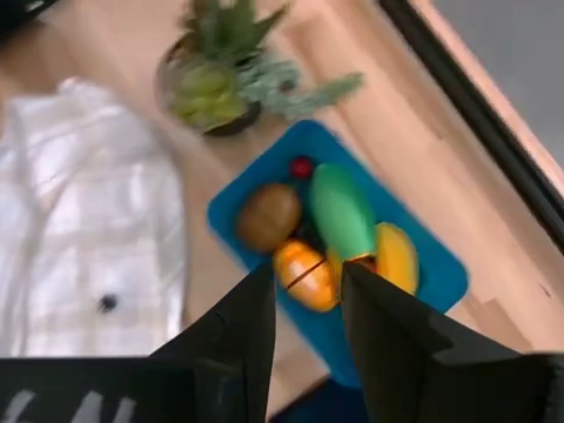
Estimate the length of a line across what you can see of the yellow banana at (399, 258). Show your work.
Real size ≈ 3.4 cm
Endpoints: (376, 258), (416, 258)
Apparent size = 416 - 376 = 40 px
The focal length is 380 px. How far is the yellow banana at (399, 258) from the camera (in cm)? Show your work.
Distance = focal length · real size / apparent size = 380 · 3.4 / 40 = 32.3 cm
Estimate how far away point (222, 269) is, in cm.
37.2
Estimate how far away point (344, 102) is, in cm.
38.1
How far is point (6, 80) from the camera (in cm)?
43.7
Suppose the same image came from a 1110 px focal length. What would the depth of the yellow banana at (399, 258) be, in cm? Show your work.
Distance = focal length · real size / apparent size = 1110 · 3.4 / 40 = 94.3 cm
